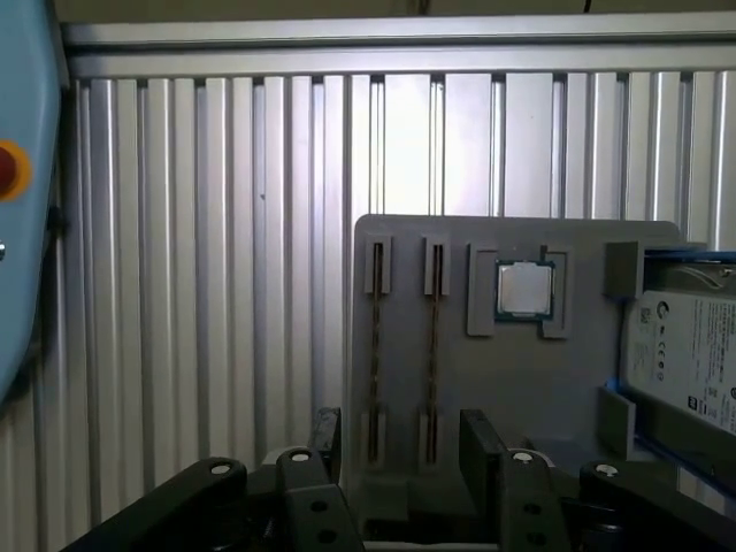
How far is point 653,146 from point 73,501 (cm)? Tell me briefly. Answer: The straight-line distance between point 653,146 and point 73,501 is 46.1 centimetres.
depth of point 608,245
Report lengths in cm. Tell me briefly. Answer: The distance from the camera to point 608,245 is 28.0 centimetres.
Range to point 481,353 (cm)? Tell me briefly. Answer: Point 481,353 has a depth from the camera of 29.1 centimetres.
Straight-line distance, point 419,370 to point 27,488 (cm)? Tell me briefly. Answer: distance from point 419,370 to point 27,488 is roughly 29.0 centimetres
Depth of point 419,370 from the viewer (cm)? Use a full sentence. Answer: The estimated depth of point 419,370 from the camera is 29.4 centimetres.
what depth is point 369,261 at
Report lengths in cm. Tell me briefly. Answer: By my estimate, point 369,261 is 29.1 centimetres from the camera.
